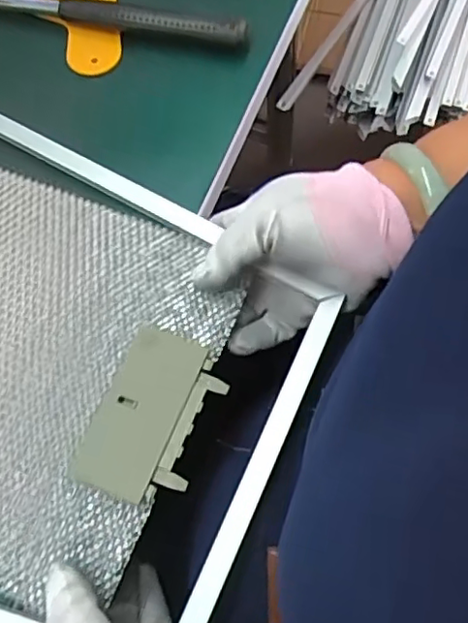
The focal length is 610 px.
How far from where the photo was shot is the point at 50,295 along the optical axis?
0.352 meters

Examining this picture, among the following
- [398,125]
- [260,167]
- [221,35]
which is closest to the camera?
[221,35]

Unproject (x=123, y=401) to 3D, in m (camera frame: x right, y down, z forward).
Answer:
(-0.058, 0.047, 0.326)

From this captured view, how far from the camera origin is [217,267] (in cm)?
33.0

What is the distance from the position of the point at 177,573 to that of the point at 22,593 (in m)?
0.102

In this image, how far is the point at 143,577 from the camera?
1.113ft

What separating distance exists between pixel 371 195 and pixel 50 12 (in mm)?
274

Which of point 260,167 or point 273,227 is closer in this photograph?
point 273,227

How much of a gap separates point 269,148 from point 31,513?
37.06 inches

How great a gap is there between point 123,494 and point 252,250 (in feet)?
0.455

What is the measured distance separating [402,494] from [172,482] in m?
0.180

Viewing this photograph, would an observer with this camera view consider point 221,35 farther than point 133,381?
Yes

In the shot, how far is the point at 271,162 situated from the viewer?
1.158 meters

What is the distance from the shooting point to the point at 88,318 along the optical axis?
0.349 m

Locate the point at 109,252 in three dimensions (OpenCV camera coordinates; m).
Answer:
(-0.074, -0.035, 0.360)

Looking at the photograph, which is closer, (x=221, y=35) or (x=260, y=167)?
(x=221, y=35)

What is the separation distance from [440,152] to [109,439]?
22.8 cm

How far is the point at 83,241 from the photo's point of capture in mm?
364

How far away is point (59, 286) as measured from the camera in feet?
1.161

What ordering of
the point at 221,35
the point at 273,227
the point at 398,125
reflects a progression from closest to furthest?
the point at 273,227
the point at 221,35
the point at 398,125

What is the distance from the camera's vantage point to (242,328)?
0.366m

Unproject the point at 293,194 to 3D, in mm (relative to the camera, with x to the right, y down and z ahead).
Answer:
(31, -62, 315)

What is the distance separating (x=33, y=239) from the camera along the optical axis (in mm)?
362
